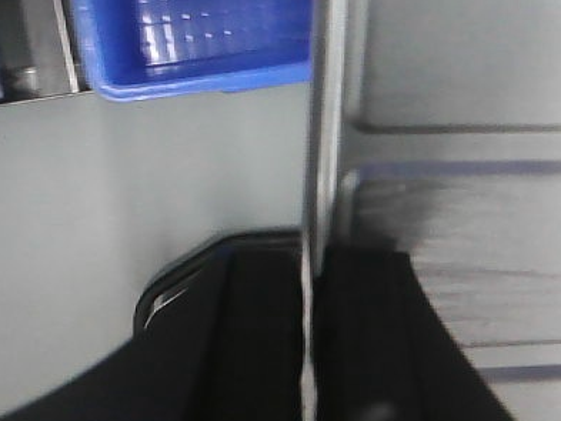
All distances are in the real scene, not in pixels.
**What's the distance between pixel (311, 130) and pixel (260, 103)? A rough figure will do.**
84 centimetres

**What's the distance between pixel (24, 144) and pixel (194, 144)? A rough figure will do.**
23 centimetres

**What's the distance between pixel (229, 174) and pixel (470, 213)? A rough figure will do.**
88 centimetres

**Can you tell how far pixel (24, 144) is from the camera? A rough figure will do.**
97 centimetres

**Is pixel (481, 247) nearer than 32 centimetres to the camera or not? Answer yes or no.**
yes

